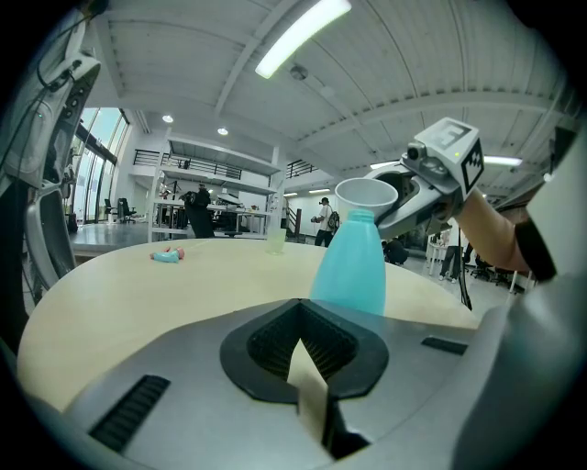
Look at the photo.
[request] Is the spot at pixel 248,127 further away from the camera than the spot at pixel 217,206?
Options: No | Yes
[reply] Yes
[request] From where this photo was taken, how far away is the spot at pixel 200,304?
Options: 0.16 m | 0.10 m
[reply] 0.16 m
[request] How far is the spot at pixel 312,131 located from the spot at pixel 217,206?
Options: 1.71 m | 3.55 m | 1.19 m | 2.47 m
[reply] 2.47 m
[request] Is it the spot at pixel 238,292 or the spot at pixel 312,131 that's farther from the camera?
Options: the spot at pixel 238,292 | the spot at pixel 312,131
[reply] the spot at pixel 312,131
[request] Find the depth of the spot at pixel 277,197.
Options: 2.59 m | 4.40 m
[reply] 2.59 m
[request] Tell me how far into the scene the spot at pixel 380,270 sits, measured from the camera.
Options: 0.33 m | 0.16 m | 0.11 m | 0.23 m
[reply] 0.11 m
